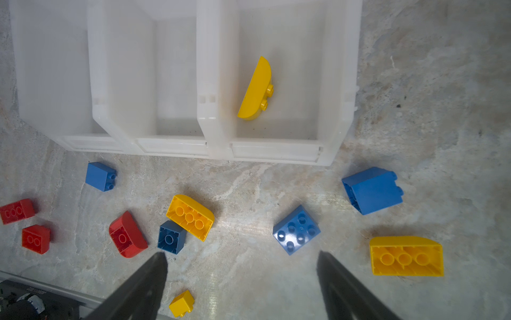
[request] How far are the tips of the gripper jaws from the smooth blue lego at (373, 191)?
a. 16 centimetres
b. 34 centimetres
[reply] a. 16 centimetres
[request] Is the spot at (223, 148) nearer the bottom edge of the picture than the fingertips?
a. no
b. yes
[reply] a. no
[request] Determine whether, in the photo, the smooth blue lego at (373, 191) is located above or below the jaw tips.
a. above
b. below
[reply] a. above
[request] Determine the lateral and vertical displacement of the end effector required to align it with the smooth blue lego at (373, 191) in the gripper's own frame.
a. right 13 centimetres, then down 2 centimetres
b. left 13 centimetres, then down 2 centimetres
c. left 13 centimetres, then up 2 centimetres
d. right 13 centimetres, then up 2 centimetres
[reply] a. right 13 centimetres, then down 2 centimetres
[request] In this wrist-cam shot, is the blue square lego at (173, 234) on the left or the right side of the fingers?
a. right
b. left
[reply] b. left
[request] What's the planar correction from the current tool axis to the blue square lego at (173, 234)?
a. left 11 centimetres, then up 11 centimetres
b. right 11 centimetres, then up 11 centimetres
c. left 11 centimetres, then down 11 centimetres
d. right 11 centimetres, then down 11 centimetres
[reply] c. left 11 centimetres, then down 11 centimetres
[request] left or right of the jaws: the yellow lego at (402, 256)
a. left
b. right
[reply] b. right
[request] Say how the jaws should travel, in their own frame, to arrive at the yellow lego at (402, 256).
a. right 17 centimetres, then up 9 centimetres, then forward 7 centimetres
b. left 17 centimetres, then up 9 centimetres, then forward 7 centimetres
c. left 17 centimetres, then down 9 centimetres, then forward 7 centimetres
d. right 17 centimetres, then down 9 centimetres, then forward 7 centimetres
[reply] d. right 17 centimetres, then down 9 centimetres, then forward 7 centimetres
